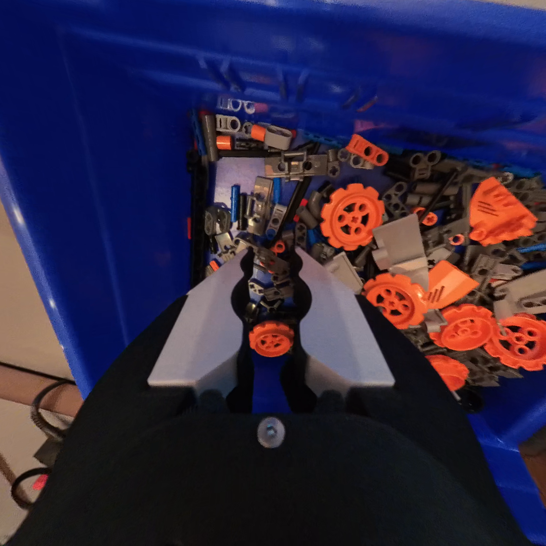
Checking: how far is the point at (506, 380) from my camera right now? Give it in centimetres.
Around 18.0 centimetres.
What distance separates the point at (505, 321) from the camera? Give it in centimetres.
Somewhere near 16.3 centimetres.
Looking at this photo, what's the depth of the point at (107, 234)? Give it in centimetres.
About 9.9 centimetres.
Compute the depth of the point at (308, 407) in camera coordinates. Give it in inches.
Looks like 6.9 inches.
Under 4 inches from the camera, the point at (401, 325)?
no
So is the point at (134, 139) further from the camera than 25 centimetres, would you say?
no
